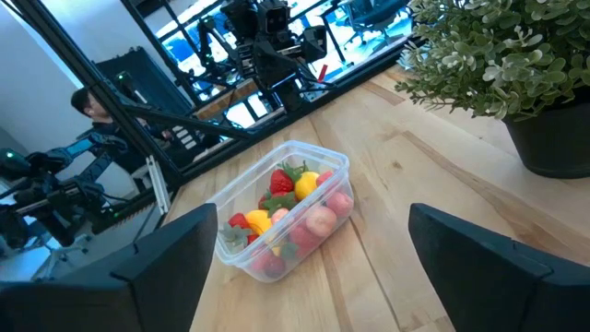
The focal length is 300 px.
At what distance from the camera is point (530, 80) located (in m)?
0.174

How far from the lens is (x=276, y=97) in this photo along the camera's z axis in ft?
2.456

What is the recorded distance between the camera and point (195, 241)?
85mm

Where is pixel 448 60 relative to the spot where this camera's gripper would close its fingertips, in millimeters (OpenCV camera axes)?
(91, -88, 85)

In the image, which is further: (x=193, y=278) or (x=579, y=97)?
(x=579, y=97)

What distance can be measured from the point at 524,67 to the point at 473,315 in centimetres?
16.2

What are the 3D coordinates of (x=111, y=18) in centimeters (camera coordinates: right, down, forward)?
(-212.7, -170.8, 343.5)

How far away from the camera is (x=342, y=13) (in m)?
3.401

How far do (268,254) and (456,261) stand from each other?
23.4cm

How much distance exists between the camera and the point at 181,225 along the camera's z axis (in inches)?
3.29

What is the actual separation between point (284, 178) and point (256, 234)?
0.089 m

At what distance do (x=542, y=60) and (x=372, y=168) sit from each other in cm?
24.5

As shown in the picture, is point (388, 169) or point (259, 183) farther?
point (259, 183)

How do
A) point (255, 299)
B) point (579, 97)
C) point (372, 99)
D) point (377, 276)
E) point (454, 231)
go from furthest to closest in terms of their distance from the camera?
1. point (372, 99)
2. point (255, 299)
3. point (377, 276)
4. point (579, 97)
5. point (454, 231)

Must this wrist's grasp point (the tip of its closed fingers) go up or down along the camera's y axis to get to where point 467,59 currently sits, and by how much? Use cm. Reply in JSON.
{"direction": "up", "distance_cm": 8.5}

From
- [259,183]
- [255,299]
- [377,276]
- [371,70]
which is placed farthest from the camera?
[371,70]

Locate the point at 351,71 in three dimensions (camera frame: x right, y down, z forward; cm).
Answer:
(14.2, -23.3, 73.7)

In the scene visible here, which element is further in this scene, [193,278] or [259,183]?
[259,183]

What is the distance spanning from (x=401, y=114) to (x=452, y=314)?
438 mm

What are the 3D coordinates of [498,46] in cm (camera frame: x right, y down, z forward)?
(13.1, -7.7, 19.0)

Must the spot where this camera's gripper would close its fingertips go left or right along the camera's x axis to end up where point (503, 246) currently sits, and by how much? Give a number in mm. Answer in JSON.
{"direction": "right", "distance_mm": 41}

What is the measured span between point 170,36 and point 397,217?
149.94 inches

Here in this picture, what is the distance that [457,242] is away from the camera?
0.268ft

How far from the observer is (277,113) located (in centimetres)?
76.7

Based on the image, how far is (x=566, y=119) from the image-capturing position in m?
0.211

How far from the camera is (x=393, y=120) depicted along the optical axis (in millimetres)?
482

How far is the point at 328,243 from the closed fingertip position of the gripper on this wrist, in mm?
235
